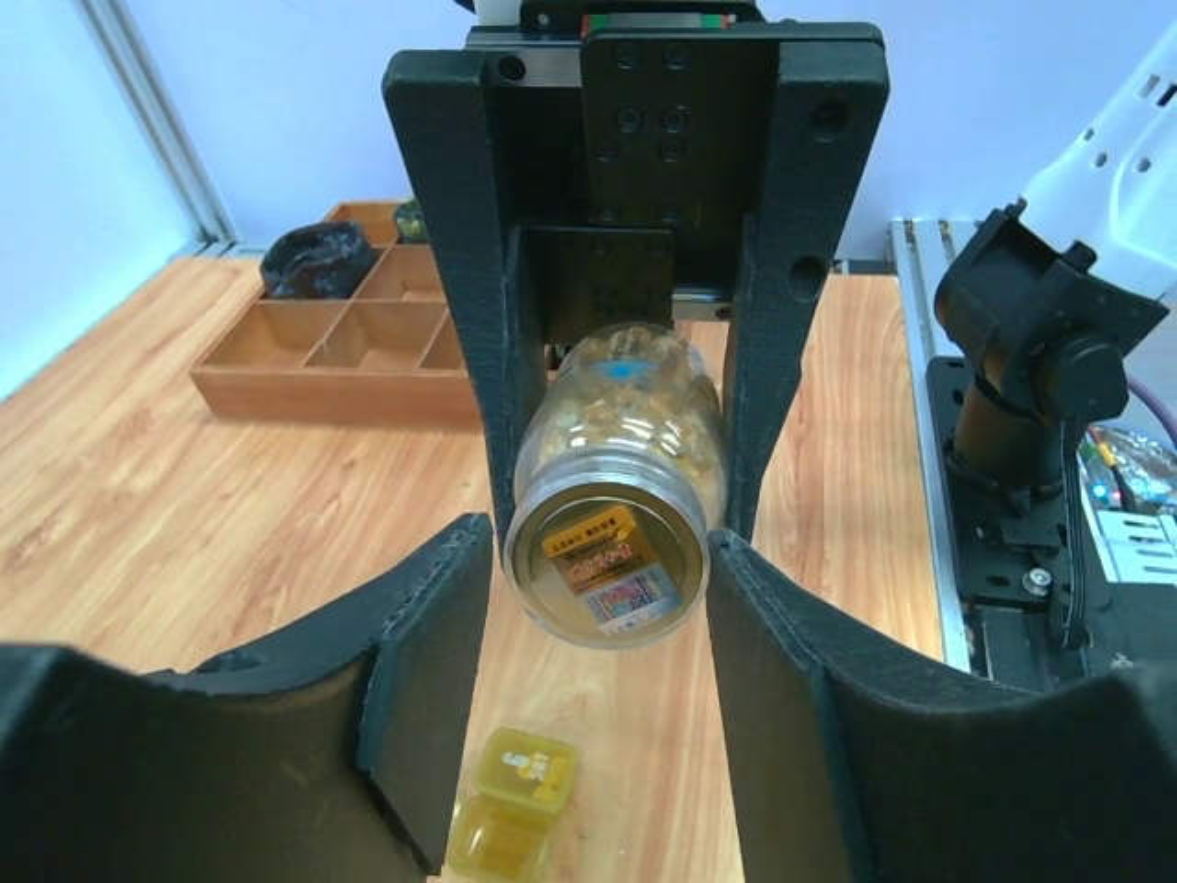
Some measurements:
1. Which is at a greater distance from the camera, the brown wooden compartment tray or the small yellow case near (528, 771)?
brown wooden compartment tray
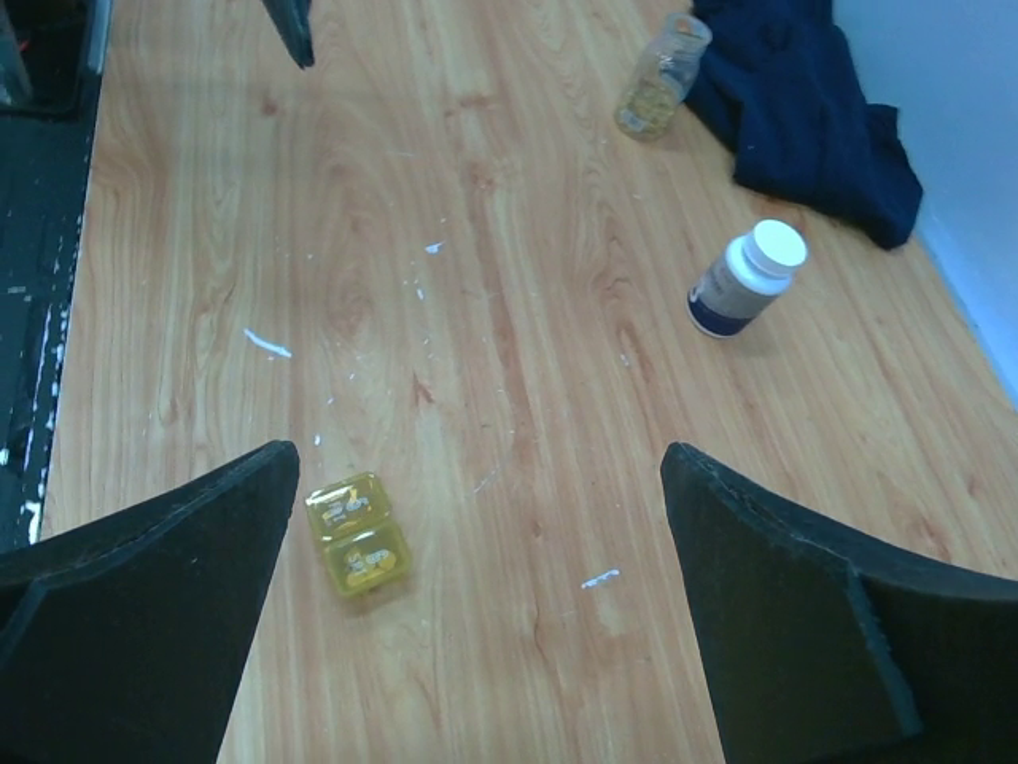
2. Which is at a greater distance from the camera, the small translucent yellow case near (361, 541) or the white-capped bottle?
white-capped bottle
